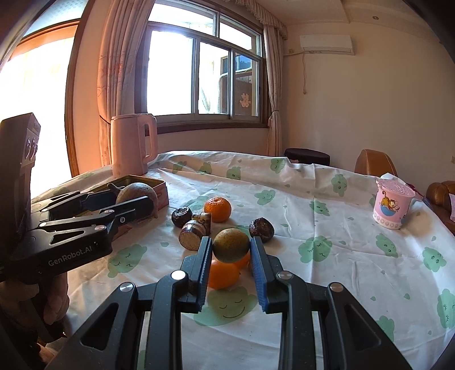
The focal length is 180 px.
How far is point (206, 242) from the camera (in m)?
0.109
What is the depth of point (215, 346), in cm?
10.7
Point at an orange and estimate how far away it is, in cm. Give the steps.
Position in the image: (217, 206)
Endpoints: (204, 209), (231, 209)
Size in the image = 231 − 204 = 27 px
Real size ≈ 4.5 cm
Distance = focal length × real size ÷ size in the image = 180 × 4.5 ÷ 27 = 30.0 cm
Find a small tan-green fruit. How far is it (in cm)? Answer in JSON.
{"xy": [231, 243], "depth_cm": 11.6}
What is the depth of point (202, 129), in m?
1.558
